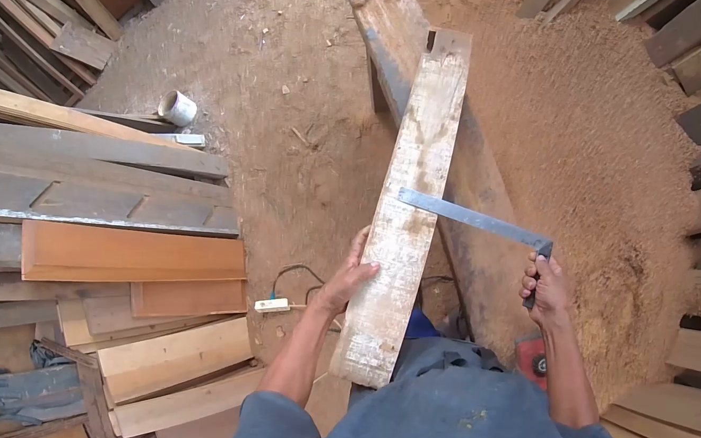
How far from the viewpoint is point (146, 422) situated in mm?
797

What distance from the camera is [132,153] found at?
1.11m

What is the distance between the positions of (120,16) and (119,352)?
10.549 ft

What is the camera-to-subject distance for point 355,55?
1567 millimetres

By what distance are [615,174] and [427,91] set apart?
58.5 centimetres

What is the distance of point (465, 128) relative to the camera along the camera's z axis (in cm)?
71.4

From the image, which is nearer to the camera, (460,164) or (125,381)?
(460,164)

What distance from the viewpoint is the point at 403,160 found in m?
0.61

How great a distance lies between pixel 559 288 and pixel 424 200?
0.29m

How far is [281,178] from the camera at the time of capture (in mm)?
1553

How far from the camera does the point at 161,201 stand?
116.5 centimetres

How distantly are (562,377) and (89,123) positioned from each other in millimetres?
1596

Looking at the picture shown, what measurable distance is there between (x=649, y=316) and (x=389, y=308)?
0.78m

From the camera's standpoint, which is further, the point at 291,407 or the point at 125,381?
the point at 125,381

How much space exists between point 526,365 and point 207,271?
123.2 cm

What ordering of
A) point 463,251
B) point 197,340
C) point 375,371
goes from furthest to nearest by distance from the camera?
point 197,340
point 463,251
point 375,371

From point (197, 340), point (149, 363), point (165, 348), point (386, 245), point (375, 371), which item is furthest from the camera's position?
point (197, 340)

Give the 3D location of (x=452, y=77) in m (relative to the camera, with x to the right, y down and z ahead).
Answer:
(0.219, -0.312, 0.644)

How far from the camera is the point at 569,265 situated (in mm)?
802

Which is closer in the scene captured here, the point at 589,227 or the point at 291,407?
the point at 291,407

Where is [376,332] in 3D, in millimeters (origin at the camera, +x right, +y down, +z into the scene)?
(44, 191, 530)

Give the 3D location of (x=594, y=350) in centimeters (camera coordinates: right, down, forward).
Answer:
(75.8, 40.0, 74.7)

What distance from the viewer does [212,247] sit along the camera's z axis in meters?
1.40
